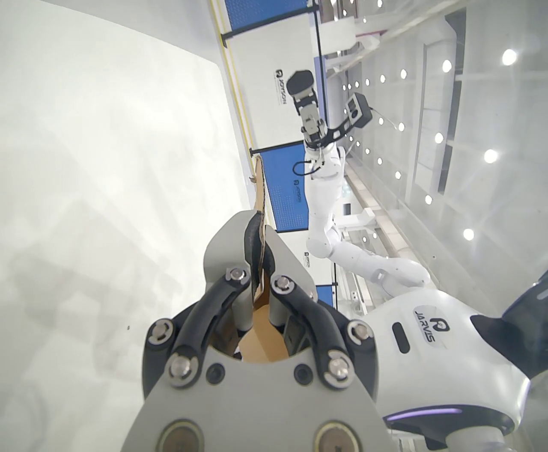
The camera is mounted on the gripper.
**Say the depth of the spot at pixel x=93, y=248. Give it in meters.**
0.208 m

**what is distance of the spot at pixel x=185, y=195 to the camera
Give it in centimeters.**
38.9 cm

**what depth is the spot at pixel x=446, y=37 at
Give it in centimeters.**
331.5 cm

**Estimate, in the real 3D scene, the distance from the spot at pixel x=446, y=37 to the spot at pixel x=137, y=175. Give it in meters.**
5.856 m

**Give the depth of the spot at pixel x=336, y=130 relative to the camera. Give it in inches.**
19.0 in

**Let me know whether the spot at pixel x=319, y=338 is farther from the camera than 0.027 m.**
yes

